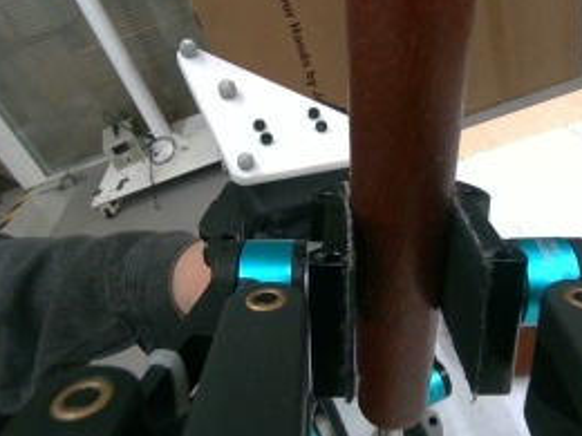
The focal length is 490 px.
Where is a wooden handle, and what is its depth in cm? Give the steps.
Position in the image: (408, 159)
Edges: (352, 182), (453, 182)
Size in the image = 453 − 352 = 101 px
True size ≈ 1.8 cm
Distance = focal length × true size / size in the image = 490 × 1.8 / 101 = 8.7 cm
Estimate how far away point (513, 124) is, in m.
0.625
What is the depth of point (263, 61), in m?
1.836
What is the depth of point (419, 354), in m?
0.117
